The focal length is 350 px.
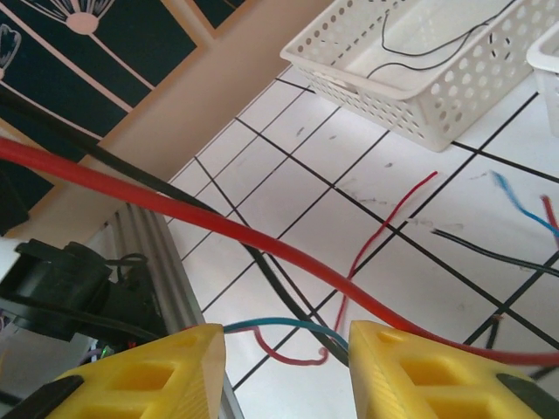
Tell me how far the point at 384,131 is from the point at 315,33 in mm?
183

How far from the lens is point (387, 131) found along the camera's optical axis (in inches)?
14.82

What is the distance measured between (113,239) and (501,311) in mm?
577

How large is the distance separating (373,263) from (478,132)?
15.3cm

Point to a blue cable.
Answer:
[279,321]

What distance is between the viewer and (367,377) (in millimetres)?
75

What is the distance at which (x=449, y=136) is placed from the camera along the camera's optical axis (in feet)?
1.017

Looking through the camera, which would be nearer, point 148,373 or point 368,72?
point 148,373

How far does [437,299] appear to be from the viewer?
24.8cm

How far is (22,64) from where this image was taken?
0.506 meters

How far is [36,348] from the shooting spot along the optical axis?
0.522 meters

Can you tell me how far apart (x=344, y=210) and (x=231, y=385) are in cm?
19.3

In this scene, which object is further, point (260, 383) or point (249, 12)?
point (249, 12)

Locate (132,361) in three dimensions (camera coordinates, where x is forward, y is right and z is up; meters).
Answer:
(0.071, -0.030, -0.031)

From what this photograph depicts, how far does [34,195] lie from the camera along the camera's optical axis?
59.1 centimetres

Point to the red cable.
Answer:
[263,238]

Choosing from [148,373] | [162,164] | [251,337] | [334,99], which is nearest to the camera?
[148,373]

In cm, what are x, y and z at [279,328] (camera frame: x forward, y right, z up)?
(30.9, 0.0, -10.4)

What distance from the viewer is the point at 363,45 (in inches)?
19.25
